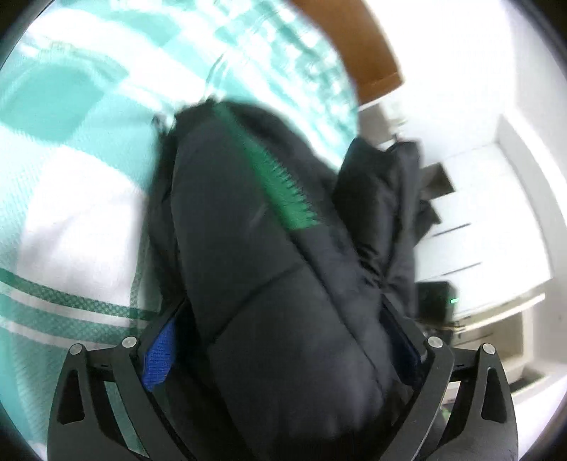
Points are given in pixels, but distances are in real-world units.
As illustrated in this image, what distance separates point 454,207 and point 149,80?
282.7 centimetres

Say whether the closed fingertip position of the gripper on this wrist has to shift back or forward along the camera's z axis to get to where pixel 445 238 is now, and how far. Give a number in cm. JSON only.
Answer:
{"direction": "forward", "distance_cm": 183.3}

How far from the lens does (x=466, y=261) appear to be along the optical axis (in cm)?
173.0

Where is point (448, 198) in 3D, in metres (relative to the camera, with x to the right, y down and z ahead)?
(2.000, -0.423, 2.035)

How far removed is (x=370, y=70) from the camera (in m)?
1.239

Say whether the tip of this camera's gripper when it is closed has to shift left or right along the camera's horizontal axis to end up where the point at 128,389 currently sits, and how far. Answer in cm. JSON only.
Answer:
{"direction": "left", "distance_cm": 4.8}

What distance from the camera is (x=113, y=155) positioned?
2.90 inches

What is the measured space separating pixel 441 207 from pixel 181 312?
2799mm

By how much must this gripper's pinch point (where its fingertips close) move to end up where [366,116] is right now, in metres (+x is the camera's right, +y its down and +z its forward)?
(0.793, -1.136, 1.592)

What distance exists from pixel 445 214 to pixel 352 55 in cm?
198.2

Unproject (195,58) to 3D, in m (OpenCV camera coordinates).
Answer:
(-0.076, -0.154, 0.134)

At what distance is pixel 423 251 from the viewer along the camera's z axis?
82.94 inches

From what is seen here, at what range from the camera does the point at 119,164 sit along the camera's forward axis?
0.076 m

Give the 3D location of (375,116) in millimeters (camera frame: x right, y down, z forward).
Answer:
(862, -1087, 1668)

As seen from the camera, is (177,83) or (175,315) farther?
(177,83)

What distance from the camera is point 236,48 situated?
0.685ft

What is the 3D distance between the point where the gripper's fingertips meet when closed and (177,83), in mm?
159

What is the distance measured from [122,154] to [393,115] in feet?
7.652

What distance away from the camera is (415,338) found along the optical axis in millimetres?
69

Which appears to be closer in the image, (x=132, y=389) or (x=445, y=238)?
(x=132, y=389)

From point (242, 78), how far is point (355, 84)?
1.664 metres

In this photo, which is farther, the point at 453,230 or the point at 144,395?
the point at 453,230

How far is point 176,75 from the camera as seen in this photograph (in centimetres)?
11.3

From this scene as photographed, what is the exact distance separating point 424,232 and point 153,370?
2.476m

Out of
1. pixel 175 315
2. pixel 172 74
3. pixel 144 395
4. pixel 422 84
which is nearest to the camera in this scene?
pixel 144 395

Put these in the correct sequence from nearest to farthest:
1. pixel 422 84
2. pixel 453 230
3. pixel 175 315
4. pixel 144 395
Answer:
pixel 144 395, pixel 175 315, pixel 422 84, pixel 453 230

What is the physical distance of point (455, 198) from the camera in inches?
77.45
